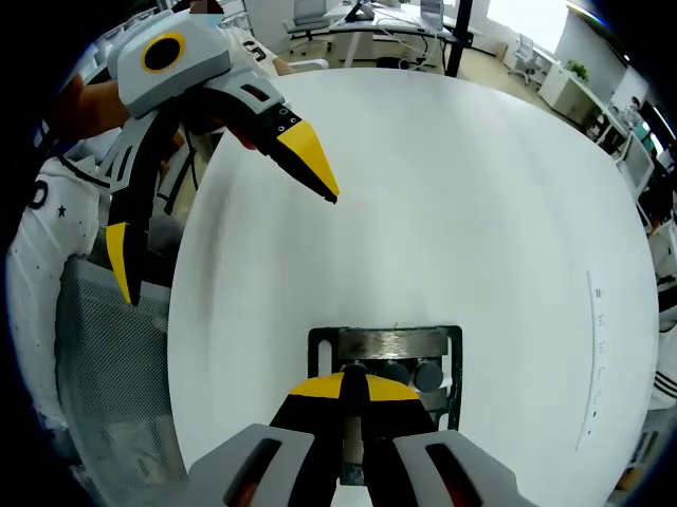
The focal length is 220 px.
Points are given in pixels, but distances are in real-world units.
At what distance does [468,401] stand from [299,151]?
24.9 cm

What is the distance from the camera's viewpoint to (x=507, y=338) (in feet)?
0.599

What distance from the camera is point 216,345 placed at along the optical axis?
19.6cm

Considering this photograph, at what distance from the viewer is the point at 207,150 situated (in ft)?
2.280

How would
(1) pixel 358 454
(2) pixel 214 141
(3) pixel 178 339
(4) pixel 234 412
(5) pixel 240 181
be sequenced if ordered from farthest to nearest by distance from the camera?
(2) pixel 214 141, (5) pixel 240 181, (3) pixel 178 339, (4) pixel 234 412, (1) pixel 358 454

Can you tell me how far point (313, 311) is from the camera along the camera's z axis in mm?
203

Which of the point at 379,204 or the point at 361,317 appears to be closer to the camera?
the point at 361,317

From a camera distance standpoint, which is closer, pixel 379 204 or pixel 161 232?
pixel 379 204

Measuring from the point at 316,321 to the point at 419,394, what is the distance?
0.360 feet

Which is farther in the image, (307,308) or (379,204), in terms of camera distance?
(379,204)

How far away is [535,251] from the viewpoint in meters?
0.207

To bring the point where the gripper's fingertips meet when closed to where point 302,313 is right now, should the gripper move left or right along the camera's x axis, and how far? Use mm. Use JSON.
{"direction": "left", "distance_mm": 47}

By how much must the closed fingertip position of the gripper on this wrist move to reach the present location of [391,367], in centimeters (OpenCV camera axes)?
(2.3, 0.0, 0.3)

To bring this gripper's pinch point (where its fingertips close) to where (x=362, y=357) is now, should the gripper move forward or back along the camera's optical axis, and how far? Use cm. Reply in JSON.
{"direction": "forward", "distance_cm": 2.0}

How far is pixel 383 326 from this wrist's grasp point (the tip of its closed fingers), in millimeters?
75

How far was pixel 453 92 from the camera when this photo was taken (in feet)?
1.013

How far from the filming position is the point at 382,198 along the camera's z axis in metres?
0.235

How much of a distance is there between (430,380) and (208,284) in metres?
0.233

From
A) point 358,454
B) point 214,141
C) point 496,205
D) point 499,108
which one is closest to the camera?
point 358,454

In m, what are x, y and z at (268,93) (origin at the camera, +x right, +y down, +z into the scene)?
(-0.049, -0.107, 0.101)

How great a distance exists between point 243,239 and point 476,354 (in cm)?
27.1

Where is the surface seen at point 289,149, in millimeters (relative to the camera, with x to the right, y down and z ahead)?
(-32, -65, 108)

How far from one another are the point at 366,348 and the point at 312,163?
4.83 inches

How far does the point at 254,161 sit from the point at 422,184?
0.222 meters

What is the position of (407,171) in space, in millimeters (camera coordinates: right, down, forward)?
(71, -115, 245)

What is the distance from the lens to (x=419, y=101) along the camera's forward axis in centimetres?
29.3

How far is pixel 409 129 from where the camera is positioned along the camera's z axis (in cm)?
26.9
